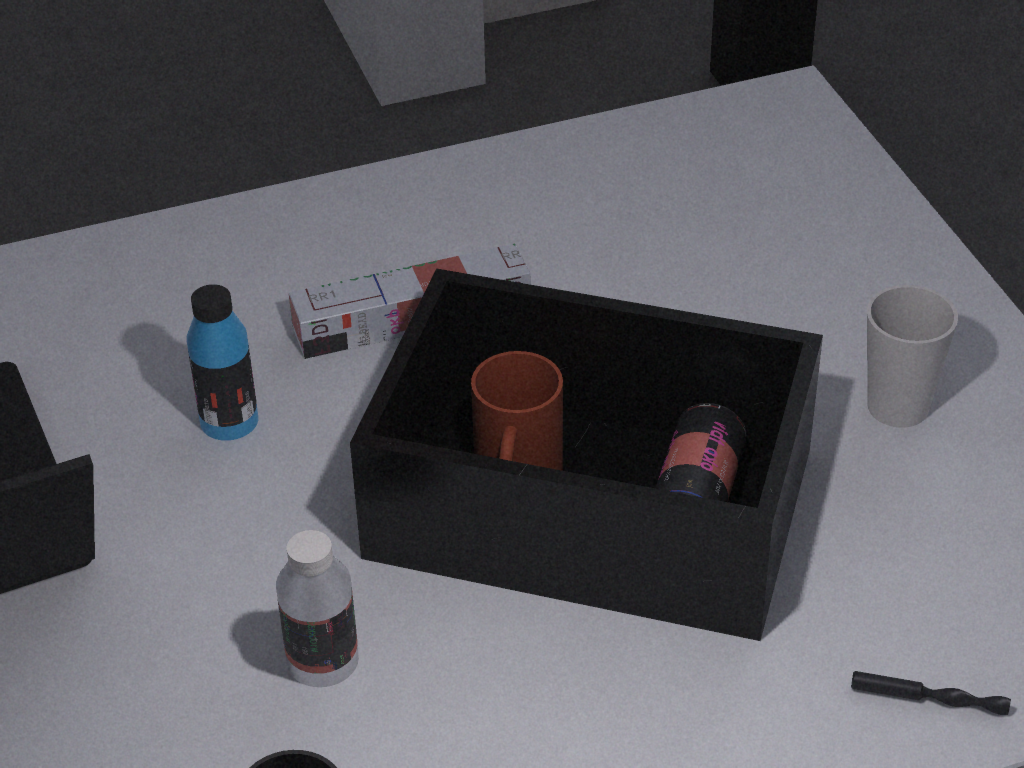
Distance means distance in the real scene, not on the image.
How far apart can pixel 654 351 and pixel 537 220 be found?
29.9cm

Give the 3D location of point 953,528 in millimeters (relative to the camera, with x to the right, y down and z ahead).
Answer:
(330, 108, 1522)

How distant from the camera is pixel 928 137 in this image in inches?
122.48

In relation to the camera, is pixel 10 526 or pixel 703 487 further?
pixel 703 487

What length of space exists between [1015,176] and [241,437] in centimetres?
175.8

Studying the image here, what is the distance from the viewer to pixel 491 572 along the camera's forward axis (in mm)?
1477

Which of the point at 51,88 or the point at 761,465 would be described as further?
the point at 51,88

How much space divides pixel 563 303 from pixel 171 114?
178.2cm

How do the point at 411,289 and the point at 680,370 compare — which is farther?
the point at 411,289

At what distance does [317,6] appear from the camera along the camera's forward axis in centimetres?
341.4

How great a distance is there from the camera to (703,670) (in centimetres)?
142.6

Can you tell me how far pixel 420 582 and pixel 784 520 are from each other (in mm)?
268

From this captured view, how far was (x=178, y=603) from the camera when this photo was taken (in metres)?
1.480

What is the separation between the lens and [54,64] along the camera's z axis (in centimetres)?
329.8

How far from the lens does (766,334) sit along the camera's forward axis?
1.506 meters

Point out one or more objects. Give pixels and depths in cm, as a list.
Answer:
- box (384,300): 166.7 cm

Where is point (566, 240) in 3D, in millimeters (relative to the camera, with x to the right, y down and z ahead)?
(48, -126, 1785)

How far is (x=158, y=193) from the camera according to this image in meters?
3.038
